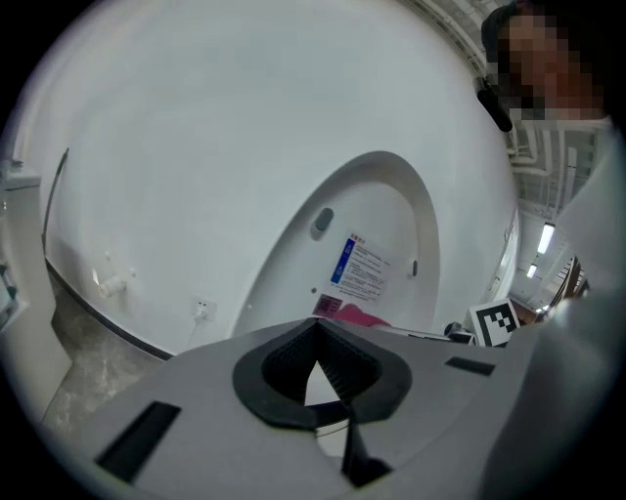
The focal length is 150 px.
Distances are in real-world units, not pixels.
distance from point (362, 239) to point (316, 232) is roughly 9.1 cm
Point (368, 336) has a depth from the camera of 7.9 cm.
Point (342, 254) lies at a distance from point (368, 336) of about 16.7 cm.
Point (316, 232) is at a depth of 21.3 cm.
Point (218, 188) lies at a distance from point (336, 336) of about 38.9 cm.
